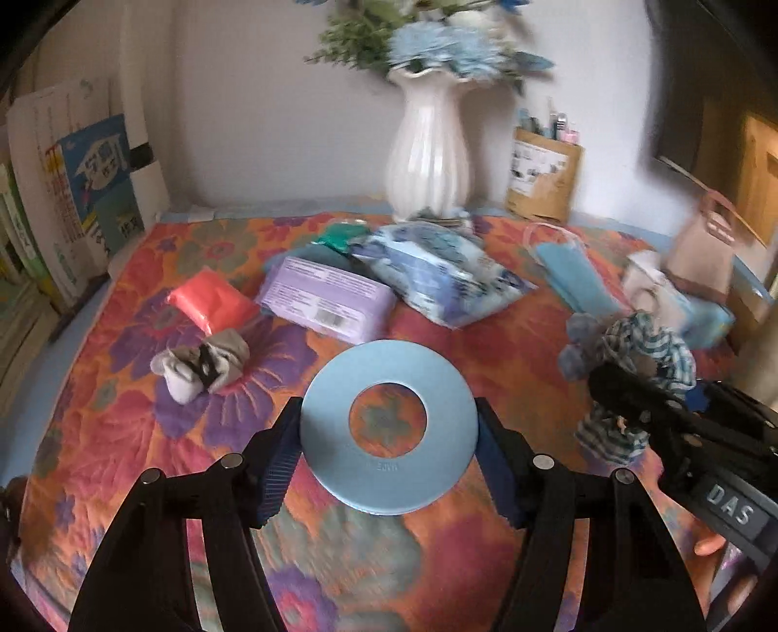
Suppose the photo is turned upside down. Does the white vase at (x=428, y=156) end up nearer the bottom than the orange soft pack at (x=212, y=302)? -> yes
Pushing a blind up over this picture from the bottom, which disappears first: the white vase at (x=428, y=156) or the blue patterned pack at (x=438, y=277)? -> the blue patterned pack
Explaining to a person looking back at the camera: is the white vase at (x=428, y=156) on their right or left relative to the orange soft pack at (x=212, y=302)? -> left
To help a person at the camera spot the blue patterned pack at (x=438, y=277), should I tell them it's right or left of the orange soft pack at (x=212, y=302)? -> right
